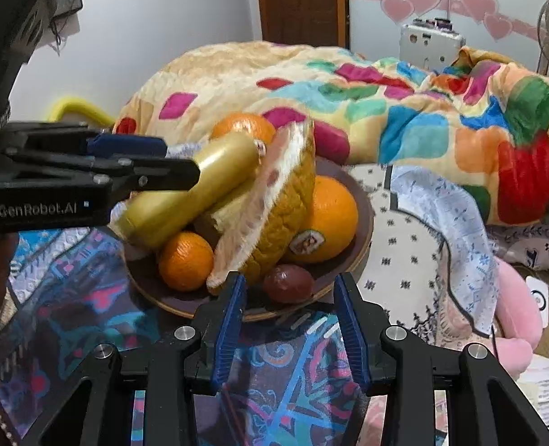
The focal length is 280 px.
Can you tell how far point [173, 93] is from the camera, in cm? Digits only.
60.3
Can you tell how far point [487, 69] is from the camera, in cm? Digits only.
47.2
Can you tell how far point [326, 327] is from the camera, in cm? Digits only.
15.2
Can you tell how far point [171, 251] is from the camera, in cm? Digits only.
15.7
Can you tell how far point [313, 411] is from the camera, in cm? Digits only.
11.7
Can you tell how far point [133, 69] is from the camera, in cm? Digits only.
130.0
